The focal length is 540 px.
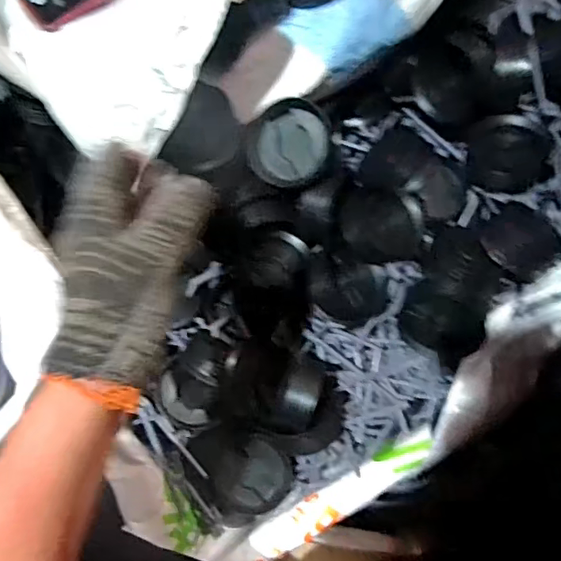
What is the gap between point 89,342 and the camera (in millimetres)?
246

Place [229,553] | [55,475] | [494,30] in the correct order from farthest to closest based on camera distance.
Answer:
[494,30] → [229,553] → [55,475]

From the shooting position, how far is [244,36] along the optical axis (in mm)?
475

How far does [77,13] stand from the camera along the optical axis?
41.4 cm

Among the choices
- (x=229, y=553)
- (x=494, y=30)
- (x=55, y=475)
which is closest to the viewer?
(x=55, y=475)

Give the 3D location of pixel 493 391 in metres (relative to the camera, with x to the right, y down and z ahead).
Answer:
(0.194, 0.104, 0.522)

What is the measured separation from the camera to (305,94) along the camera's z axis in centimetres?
49.6

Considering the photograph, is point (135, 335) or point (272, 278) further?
point (272, 278)

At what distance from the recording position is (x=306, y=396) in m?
0.48

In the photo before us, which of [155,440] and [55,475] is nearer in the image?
[55,475]

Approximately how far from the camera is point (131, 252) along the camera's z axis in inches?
9.82

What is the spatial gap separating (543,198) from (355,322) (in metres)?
0.21

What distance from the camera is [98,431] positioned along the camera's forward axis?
10.02 inches

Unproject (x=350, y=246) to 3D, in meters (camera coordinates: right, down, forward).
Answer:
(0.064, -0.031, 0.524)

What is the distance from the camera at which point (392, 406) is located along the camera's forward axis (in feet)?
1.79

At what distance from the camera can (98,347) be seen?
243 millimetres

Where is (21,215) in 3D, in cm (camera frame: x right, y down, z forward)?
(-19.9, -4.9, 40.0)

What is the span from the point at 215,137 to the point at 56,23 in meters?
0.15

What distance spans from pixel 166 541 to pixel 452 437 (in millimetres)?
279

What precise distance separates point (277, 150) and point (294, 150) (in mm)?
16

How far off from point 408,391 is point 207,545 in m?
0.25

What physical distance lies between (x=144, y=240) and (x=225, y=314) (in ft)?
0.99

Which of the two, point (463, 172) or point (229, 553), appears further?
point (463, 172)
